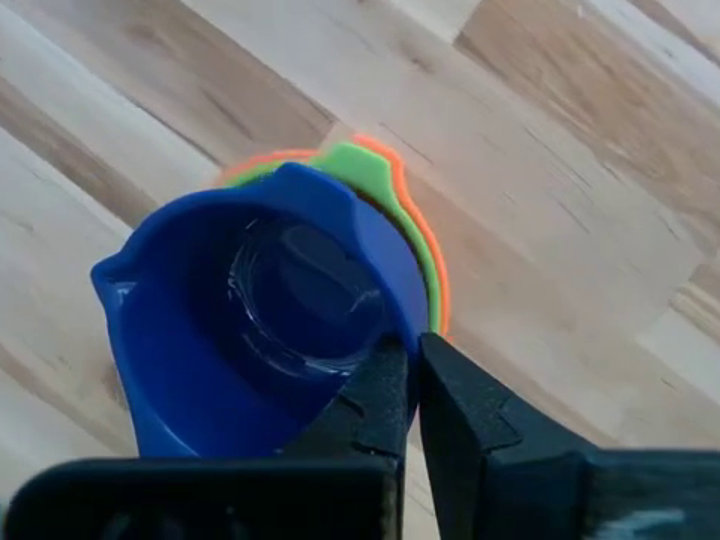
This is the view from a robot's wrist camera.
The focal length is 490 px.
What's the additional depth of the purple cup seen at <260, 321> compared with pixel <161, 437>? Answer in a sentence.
The purple cup seen at <260, 321> is farther by 2.9cm.
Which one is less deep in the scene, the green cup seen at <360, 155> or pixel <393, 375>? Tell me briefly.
Pixel <393, 375>.
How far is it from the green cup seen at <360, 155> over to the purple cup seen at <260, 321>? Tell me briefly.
Approximately 5.8cm.
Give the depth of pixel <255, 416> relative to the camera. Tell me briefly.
Close to 13.6cm.
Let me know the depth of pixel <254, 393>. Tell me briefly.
Maybe 14.2cm.
